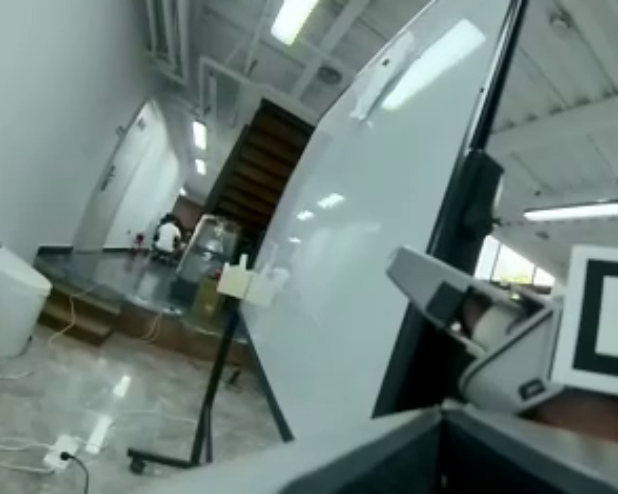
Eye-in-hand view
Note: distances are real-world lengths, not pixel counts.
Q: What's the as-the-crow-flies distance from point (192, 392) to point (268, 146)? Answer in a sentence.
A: The distance of point (192, 392) from point (268, 146) is about 9.2 feet.
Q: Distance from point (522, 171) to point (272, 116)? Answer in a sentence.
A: Going straight from point (272, 116) to point (522, 171) covers 9.1 feet.
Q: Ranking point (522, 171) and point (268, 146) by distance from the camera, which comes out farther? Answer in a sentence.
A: Of point (522, 171) and point (268, 146), the more remote from the camera is point (268, 146).
